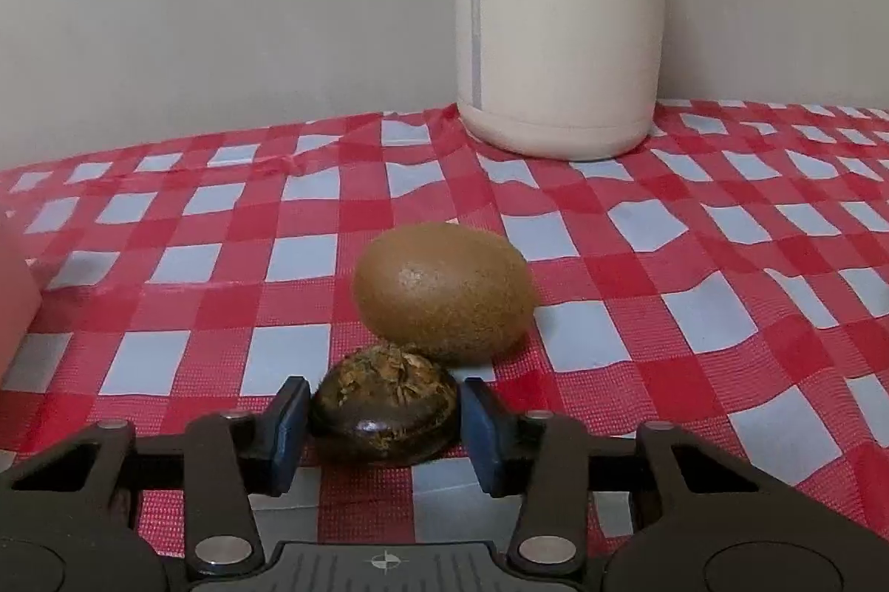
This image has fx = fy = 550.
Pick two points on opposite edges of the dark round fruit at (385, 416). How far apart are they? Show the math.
True size ≈ 3.4 cm
Opposite edges: (385, 343), (385, 463)
Size in pixels = 463 - 343 = 120 px
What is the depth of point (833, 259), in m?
0.208
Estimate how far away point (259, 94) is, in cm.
41.0
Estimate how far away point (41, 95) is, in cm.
39.4
